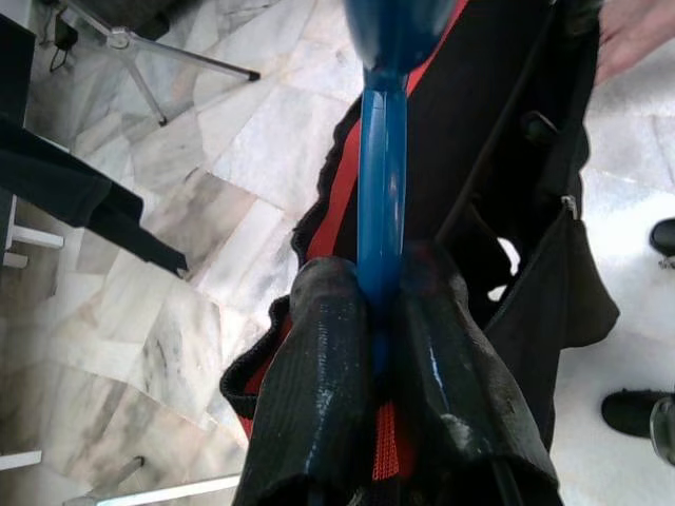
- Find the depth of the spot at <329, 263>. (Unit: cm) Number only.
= 9.1
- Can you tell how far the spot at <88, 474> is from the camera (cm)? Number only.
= 121.1
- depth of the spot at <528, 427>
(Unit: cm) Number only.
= 6.0
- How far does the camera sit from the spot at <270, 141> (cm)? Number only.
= 115.1
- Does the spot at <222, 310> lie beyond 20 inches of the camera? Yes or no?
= yes
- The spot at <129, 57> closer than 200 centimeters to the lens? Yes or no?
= yes
